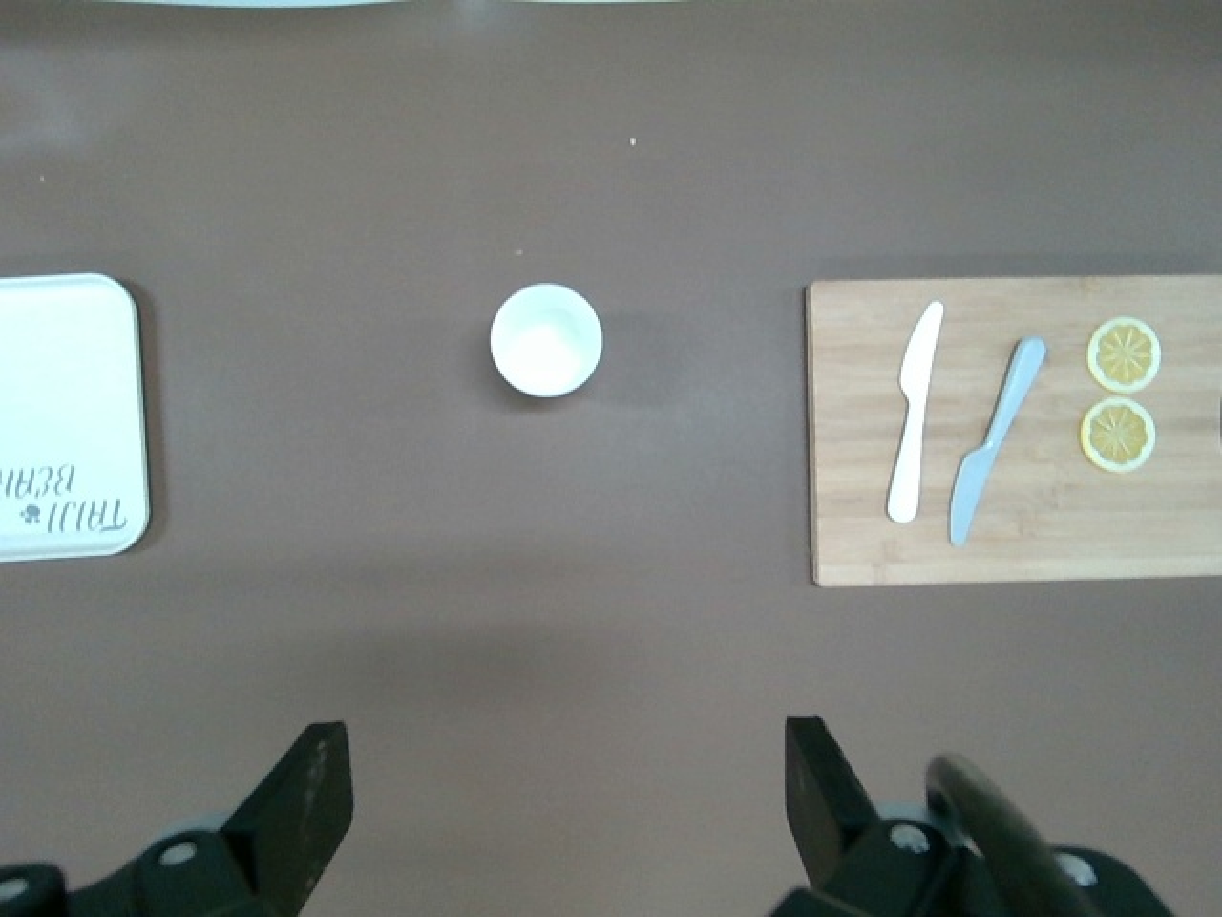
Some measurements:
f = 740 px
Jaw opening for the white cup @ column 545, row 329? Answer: approximately 8 cm
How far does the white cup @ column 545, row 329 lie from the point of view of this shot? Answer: approximately 55 cm
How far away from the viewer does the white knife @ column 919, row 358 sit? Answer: approximately 57 cm
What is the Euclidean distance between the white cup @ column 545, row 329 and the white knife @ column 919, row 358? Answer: approximately 29 cm
